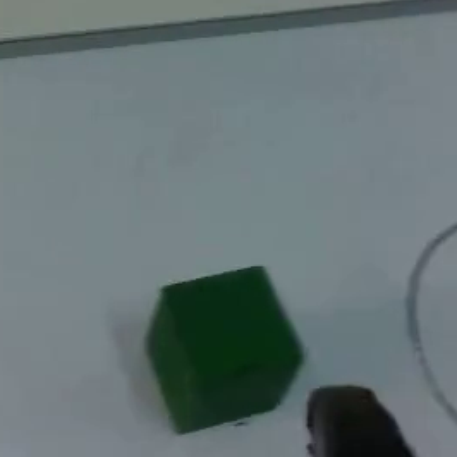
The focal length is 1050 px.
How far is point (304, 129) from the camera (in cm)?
60.1
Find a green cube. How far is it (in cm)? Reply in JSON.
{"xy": [225, 351], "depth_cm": 43.3}
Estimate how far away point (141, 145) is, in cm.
57.8
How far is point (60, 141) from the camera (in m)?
0.573
